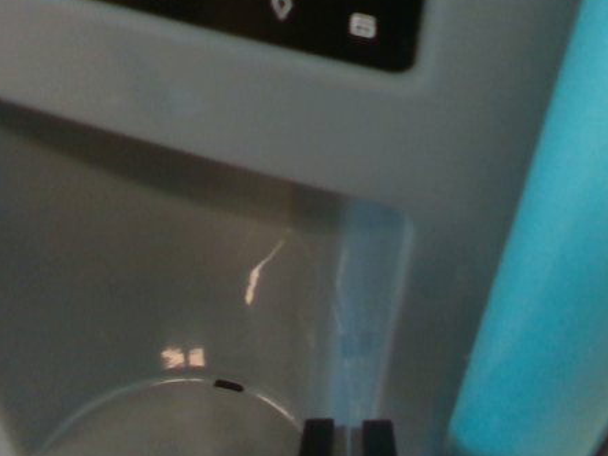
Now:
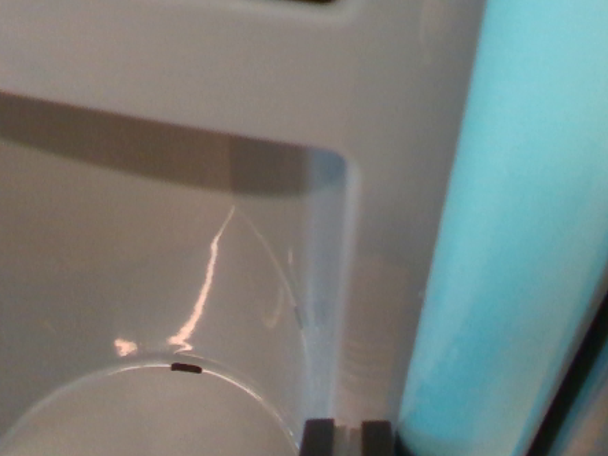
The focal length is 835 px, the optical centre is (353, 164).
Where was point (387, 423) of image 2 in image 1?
on the gripper
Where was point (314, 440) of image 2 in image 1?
on the gripper
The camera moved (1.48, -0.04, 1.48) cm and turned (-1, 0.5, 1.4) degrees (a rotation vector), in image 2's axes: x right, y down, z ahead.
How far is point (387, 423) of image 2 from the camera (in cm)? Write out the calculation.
In image 1: it moves with the camera, so can't triangulate
Estimated depth: about 14.6 cm
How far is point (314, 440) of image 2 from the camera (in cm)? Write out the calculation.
In image 1: it moves with the camera, so can't triangulate
Estimated depth: about 13.6 cm
